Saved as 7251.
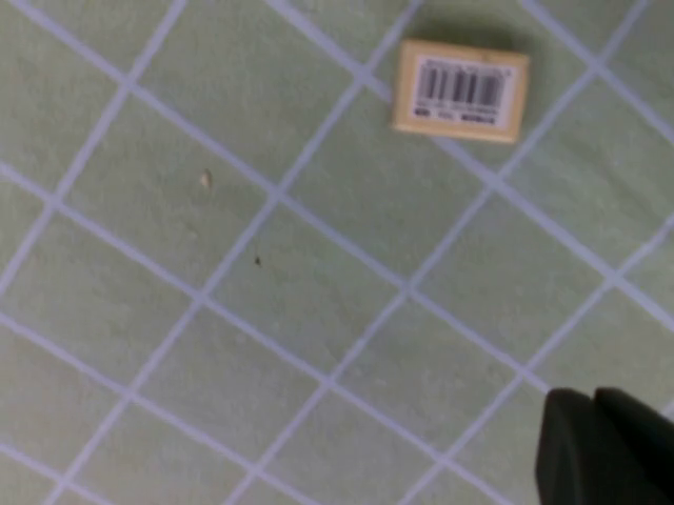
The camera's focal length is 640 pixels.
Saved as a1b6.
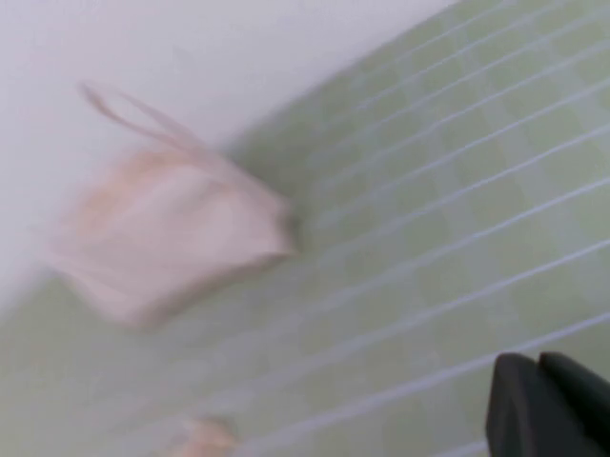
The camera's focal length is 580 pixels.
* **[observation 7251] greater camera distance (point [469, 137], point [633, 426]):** point [469, 137]
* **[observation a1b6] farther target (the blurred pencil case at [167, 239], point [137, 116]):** point [137, 116]
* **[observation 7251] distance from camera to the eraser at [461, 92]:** 17.7cm
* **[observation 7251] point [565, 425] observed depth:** 10.2cm
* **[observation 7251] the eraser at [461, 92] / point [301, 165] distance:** 5.0cm
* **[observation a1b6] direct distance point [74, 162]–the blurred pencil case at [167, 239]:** 28.4cm
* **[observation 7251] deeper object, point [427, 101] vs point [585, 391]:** point [585, 391]
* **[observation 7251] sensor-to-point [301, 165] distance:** 18.8cm
